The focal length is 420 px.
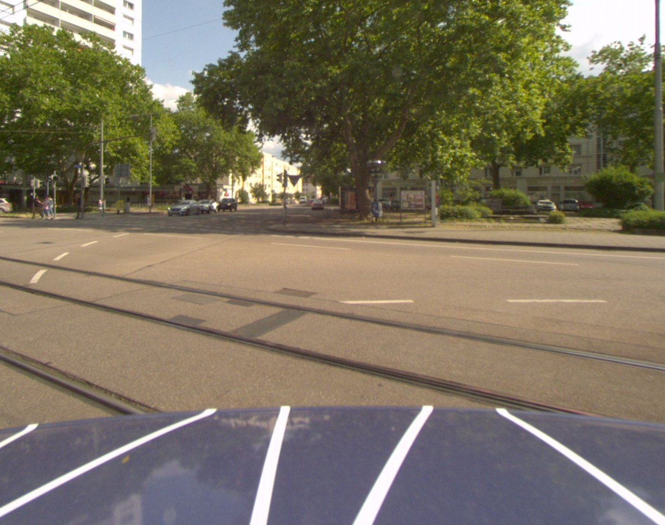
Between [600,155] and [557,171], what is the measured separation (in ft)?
18.6

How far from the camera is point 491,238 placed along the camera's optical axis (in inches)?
754

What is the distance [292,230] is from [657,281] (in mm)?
13907

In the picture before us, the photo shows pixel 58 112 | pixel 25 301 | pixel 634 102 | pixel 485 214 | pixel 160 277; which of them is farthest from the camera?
pixel 634 102

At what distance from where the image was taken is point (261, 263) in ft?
35.2

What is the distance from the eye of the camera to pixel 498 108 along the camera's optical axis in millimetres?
23219

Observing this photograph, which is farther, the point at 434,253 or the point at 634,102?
the point at 634,102

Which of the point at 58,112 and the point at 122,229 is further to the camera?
the point at 58,112

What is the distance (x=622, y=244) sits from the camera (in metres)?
17.2

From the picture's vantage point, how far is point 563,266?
12155mm

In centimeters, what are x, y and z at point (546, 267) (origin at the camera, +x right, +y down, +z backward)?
(555, 3, -1205)

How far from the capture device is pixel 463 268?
11.2 metres

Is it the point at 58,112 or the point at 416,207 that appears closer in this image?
the point at 416,207

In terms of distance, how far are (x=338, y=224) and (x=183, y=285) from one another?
2134cm

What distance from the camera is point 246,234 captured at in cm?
1945

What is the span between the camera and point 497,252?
51.6 ft

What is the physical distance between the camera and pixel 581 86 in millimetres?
42916

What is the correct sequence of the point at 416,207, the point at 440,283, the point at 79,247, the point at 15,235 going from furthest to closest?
the point at 416,207, the point at 15,235, the point at 79,247, the point at 440,283

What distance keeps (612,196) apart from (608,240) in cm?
1877

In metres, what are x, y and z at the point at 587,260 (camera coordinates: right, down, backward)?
(7.60, -0.19, -13.94)

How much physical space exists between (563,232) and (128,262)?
20323 millimetres

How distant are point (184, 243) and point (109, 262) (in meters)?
4.48

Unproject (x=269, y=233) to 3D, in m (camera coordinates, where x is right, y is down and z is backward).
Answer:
(-3.27, -1.51, -20.85)
